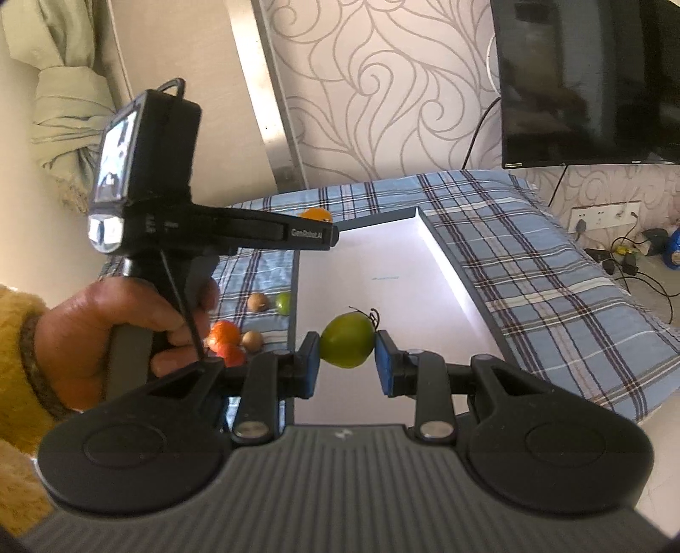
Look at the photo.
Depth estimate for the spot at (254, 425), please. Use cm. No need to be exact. I'd say 6 centimeters.
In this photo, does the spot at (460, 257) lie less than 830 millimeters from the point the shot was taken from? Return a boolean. true
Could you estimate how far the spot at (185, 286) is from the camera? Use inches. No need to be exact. 6 inches from the camera.
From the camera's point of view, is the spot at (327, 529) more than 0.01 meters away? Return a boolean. true
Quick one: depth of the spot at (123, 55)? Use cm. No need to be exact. Estimated at 47 centimeters.
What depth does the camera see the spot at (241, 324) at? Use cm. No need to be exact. Its depth is about 36 centimeters.
